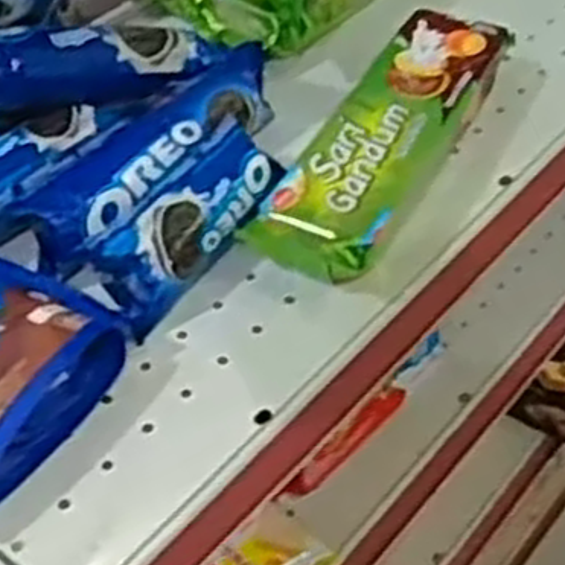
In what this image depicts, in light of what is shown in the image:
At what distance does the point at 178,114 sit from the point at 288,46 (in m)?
0.116

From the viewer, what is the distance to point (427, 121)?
1.952ft

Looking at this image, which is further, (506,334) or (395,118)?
(506,334)

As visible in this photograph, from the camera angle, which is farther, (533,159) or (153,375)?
(533,159)

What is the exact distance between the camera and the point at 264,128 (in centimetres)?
65.7

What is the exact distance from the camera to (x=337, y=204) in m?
0.557

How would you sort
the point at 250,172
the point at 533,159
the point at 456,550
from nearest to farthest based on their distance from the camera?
1. the point at 250,172
2. the point at 533,159
3. the point at 456,550

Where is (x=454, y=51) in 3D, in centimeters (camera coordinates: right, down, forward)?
(9.8, -13.1, 64.9)

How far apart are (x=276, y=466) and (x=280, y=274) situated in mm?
101

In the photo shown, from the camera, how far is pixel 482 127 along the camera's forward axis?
0.661 m

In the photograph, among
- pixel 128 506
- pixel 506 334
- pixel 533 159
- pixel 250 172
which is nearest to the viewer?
pixel 128 506

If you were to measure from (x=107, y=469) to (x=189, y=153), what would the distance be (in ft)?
0.566

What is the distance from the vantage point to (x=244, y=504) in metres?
0.509

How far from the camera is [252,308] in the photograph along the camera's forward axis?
0.561 metres

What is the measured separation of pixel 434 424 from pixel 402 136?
0.816 ft

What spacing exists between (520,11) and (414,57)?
5.09 inches

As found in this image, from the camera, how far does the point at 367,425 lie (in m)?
0.744

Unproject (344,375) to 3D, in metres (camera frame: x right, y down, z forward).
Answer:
(0.030, 0.044, 0.549)

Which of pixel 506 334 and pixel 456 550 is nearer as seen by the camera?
pixel 506 334

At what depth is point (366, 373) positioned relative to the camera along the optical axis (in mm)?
555

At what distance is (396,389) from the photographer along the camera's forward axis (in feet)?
2.484

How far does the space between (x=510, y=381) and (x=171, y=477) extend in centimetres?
36.9

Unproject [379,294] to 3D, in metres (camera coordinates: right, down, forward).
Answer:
(0.049, 0.006, 0.575)
